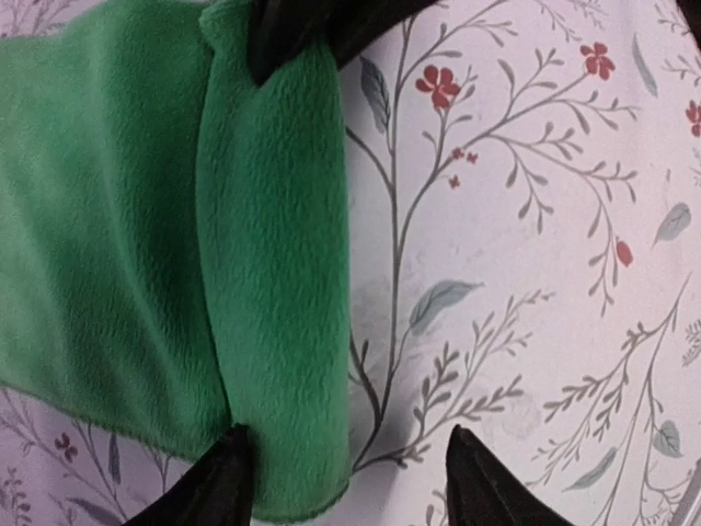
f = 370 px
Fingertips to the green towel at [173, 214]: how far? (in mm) 80 mm
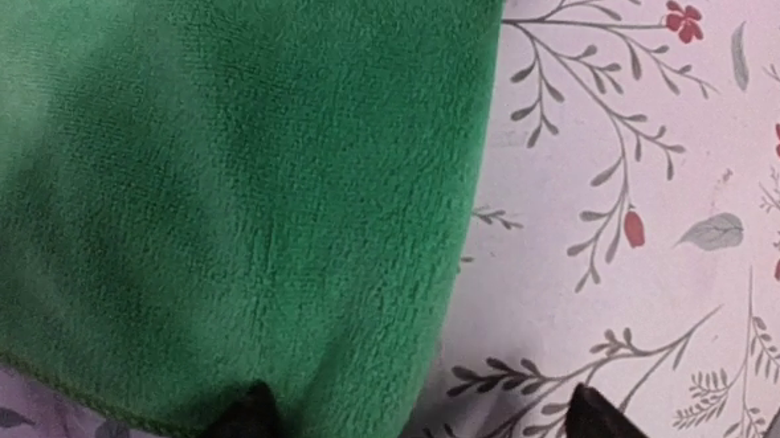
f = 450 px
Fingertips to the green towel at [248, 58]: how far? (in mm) 91 mm
